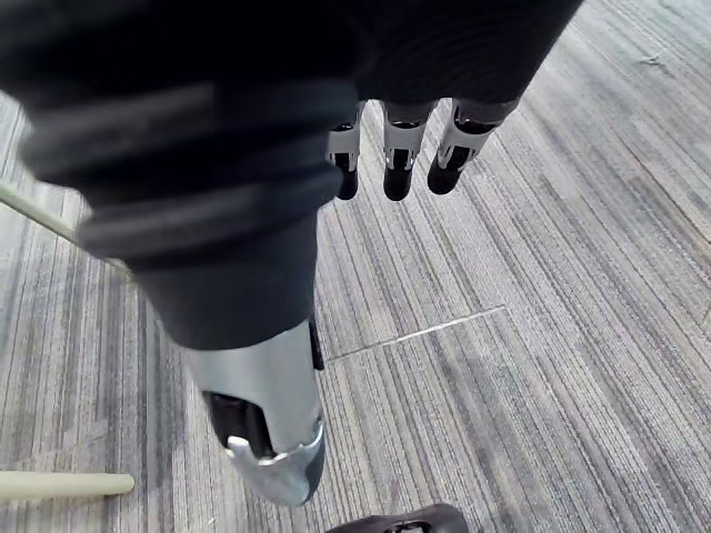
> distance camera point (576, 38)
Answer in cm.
77
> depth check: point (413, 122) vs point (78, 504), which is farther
point (78, 504)
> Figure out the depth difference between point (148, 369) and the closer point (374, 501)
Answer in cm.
13
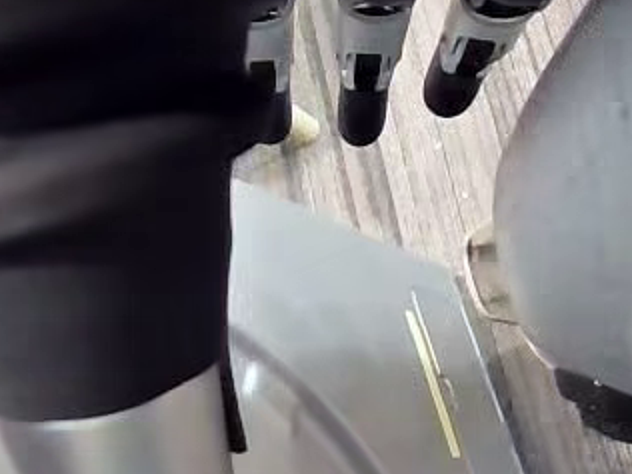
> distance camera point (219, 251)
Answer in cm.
6
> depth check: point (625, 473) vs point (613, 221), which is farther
point (625, 473)
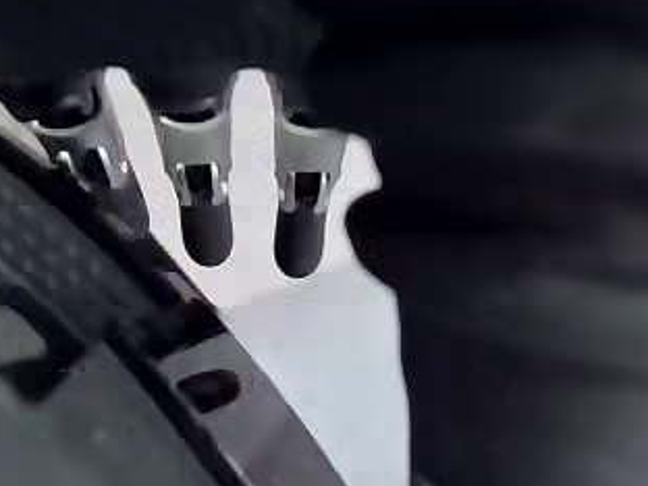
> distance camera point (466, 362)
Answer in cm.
5
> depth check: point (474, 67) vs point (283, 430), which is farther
point (283, 430)
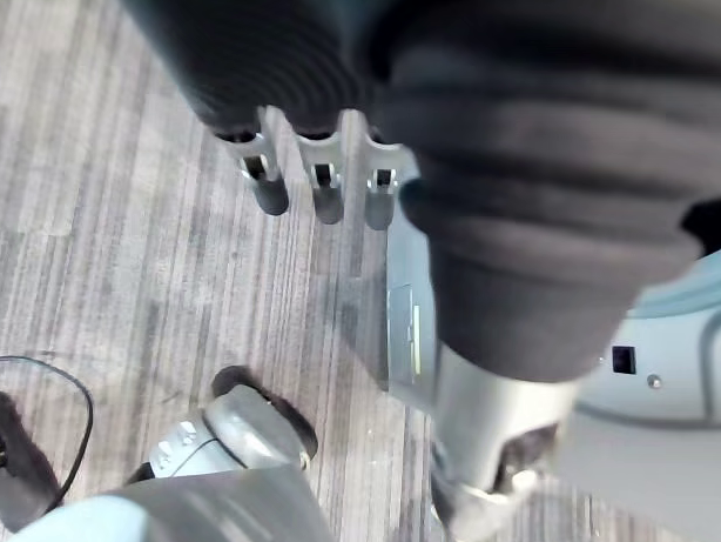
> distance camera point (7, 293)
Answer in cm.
53
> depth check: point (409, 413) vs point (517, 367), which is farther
point (409, 413)
